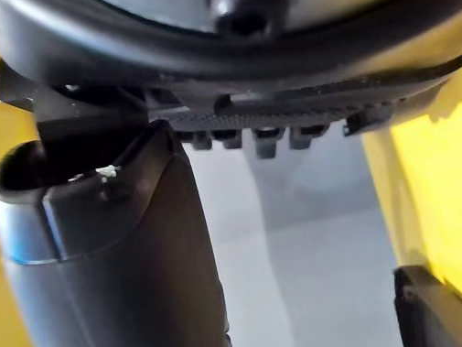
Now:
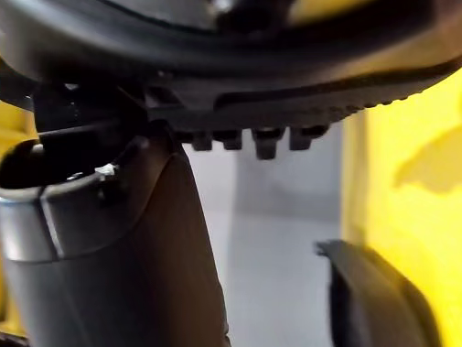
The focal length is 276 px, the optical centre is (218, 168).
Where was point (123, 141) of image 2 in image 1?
on the gripper
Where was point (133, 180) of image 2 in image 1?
on the gripper
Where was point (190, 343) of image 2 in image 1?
on the gripper
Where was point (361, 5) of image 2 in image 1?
on the gripper
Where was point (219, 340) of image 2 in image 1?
on the gripper
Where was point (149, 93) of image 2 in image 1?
on the gripper
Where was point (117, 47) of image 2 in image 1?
moved
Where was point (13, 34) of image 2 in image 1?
on the gripper
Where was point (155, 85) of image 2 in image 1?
on the gripper
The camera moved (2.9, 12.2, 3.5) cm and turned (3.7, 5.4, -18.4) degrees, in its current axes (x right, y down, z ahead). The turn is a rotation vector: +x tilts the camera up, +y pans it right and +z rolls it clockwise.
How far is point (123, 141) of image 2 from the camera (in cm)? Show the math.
Same point in image 1: it moves with the camera, so can't triangulate
Depth ~ 6.0 cm
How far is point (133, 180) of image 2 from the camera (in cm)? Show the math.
Same point in image 1: it moves with the camera, so can't triangulate
Depth ~ 5.3 cm
